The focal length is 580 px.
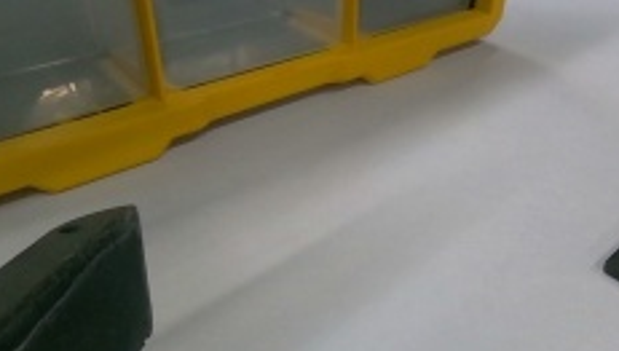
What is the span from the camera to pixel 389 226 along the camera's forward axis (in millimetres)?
247

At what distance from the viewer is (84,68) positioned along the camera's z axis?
26.4 centimetres

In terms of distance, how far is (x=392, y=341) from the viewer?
0.197m

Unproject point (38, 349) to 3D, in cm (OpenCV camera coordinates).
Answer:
(-3.0, 2.0, 6.8)

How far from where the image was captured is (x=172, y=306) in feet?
0.688

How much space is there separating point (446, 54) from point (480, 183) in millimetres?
155

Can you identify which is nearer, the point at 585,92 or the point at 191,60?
the point at 191,60

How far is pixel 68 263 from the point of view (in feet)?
0.251

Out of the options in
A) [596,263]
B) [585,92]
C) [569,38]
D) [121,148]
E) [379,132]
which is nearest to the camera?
[596,263]

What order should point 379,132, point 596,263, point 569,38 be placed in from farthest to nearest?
1. point 569,38
2. point 379,132
3. point 596,263

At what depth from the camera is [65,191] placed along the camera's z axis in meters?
0.266

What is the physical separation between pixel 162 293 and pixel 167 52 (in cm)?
12.3

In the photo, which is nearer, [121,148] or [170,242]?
[170,242]

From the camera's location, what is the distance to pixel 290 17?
1.048 feet

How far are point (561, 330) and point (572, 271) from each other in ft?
0.111

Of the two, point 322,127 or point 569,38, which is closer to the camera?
point 322,127

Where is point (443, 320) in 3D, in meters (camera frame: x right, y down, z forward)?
(0.048, 0.052, 0.204)

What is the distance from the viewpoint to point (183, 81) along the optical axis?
294 millimetres

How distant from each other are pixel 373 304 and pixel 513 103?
189 millimetres

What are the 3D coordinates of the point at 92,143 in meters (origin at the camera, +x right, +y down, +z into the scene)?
(-0.095, -0.014, 0.266)

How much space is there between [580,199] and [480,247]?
0.065 m

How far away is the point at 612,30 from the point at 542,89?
146mm

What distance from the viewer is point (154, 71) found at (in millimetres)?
279
